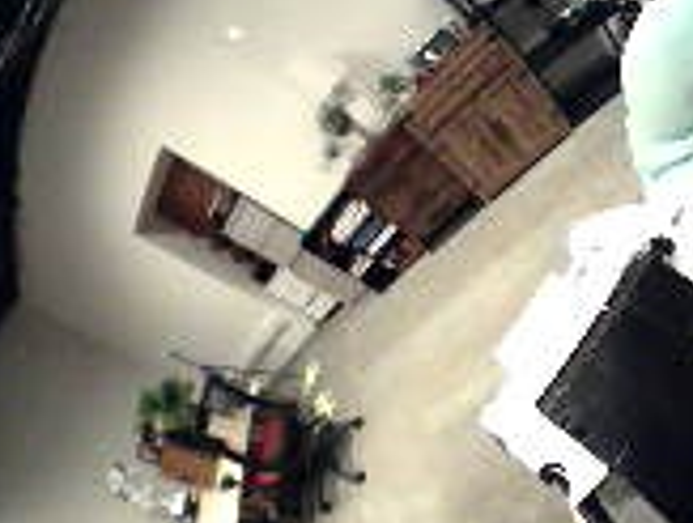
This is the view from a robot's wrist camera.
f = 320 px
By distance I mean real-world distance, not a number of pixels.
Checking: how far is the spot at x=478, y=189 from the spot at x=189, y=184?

2.49 m

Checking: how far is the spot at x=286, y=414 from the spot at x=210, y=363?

2.50 m

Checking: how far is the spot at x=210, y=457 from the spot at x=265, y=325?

1.52 m

